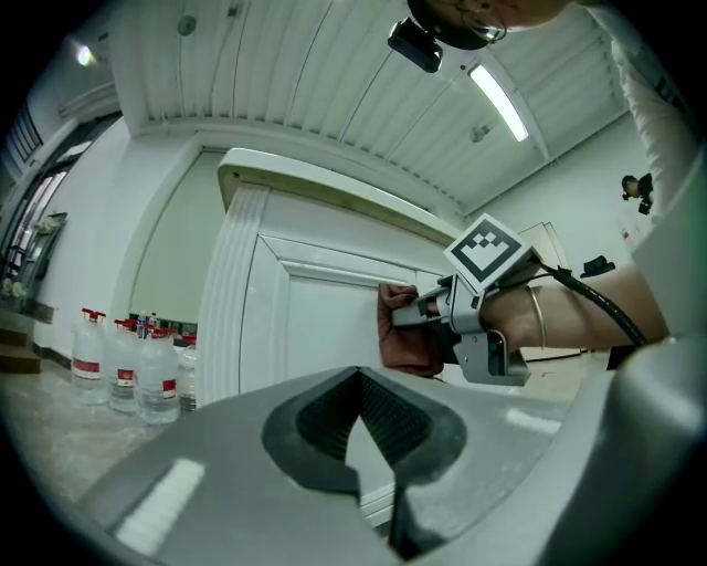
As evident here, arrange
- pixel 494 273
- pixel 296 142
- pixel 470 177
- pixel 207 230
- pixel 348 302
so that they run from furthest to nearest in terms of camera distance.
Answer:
pixel 470 177, pixel 296 142, pixel 207 230, pixel 348 302, pixel 494 273

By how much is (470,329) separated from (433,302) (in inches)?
2.24

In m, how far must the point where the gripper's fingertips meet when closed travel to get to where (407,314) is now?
0.116

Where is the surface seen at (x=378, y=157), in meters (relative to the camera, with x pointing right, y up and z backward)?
(0.337, 1.800, -2.022)

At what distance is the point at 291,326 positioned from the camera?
7.59 inches

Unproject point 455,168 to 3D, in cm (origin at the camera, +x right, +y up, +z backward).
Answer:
(156.1, 178.8, -203.9)

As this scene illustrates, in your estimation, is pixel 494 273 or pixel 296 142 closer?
pixel 494 273

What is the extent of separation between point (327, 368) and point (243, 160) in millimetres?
319

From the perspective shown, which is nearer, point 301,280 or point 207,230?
point 301,280

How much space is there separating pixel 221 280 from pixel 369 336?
0.210 metres

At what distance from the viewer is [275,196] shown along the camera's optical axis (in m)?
0.229

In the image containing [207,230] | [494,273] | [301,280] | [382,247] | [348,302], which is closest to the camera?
[494,273]

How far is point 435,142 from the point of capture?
1.698 meters

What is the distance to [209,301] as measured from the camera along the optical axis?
152mm

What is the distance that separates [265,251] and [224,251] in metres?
0.052

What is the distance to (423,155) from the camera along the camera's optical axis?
191.7 centimetres

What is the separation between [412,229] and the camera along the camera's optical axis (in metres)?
0.350

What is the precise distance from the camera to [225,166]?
177mm

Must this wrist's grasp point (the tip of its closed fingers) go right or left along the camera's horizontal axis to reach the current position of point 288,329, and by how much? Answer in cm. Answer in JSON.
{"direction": "left", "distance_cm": 8.7}

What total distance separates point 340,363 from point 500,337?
18.4 cm

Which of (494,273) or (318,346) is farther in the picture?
(318,346)

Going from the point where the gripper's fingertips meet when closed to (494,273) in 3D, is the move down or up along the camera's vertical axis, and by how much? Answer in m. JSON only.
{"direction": "up", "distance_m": 0.062}

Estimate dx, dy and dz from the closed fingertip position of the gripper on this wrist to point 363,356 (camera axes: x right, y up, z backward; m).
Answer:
(0.005, -0.050, -0.116)

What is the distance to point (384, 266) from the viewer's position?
0.950ft

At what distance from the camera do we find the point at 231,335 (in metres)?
0.154

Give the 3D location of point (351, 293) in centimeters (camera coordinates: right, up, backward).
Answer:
(-0.4, -1.4, -24.9)

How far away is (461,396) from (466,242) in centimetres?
14.4
